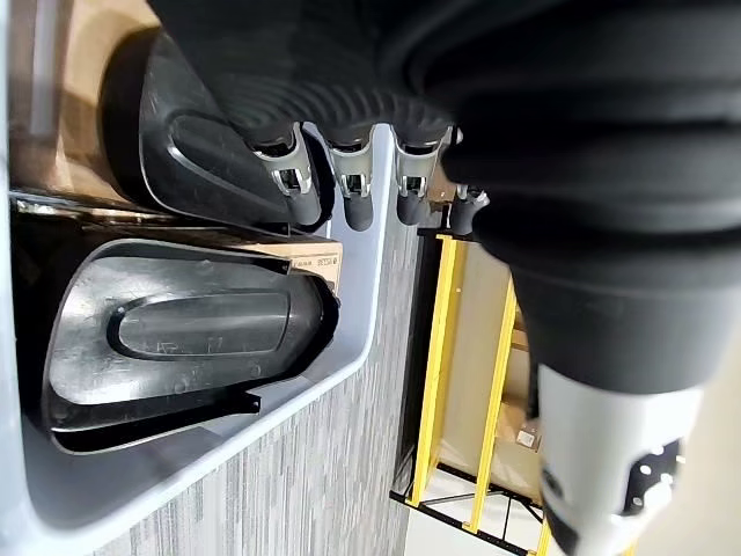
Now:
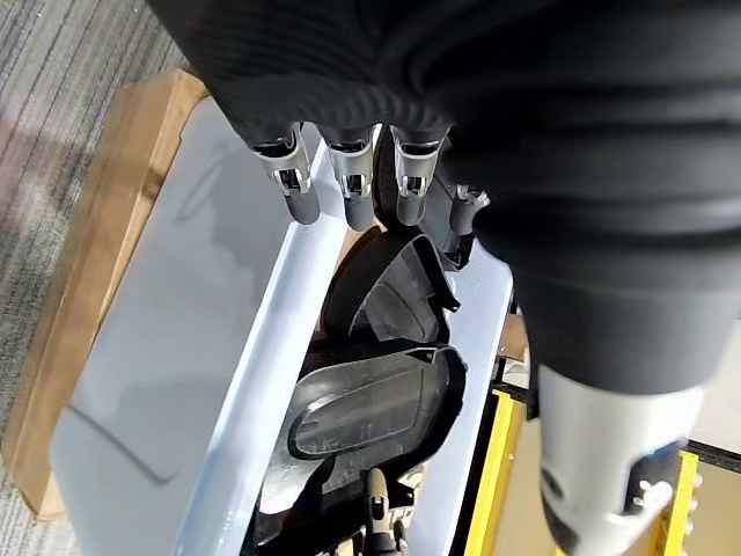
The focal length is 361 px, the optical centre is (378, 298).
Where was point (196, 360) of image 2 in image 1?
out of view
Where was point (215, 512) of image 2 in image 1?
out of view
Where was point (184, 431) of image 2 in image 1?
out of view
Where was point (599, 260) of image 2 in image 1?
on the gripper
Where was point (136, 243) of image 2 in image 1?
out of view
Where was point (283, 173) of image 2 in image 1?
on the gripper
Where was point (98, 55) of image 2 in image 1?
out of view
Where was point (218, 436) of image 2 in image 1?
out of view
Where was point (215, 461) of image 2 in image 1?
out of view
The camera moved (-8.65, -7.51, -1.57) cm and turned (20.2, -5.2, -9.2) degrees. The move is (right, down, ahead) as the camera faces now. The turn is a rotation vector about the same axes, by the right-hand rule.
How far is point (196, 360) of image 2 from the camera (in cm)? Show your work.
Same point in image 1: out of view, so can't triangulate
Depth ≈ 27.2 cm
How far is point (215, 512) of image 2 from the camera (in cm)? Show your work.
Same point in image 1: out of view, so can't triangulate
Depth ≈ 17.6 cm
